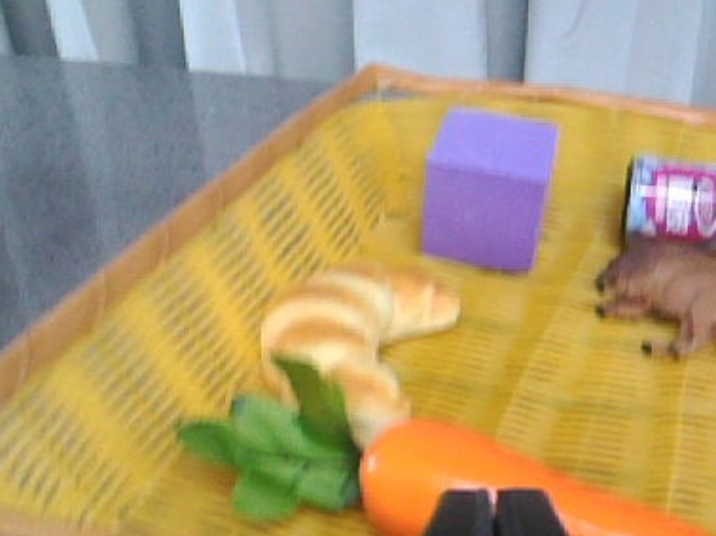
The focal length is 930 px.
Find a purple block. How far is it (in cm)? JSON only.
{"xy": [491, 161], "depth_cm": 45.0}
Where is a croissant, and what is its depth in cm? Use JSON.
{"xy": [332, 322], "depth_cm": 36.7}
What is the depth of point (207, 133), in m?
0.629
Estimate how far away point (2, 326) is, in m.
0.439
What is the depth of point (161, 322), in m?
0.346
